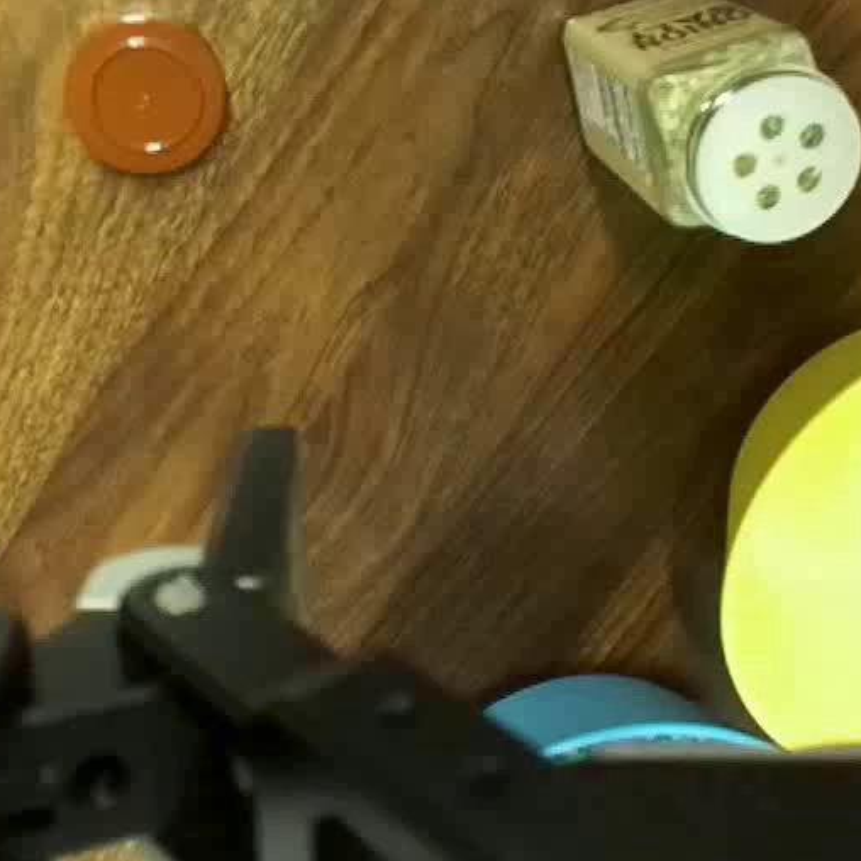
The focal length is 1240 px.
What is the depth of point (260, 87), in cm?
36.1
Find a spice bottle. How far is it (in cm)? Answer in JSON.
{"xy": [716, 117], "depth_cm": 27.8}
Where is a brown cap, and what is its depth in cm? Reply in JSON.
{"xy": [143, 78], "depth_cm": 34.7}
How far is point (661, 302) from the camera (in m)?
0.41
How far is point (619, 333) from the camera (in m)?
0.41
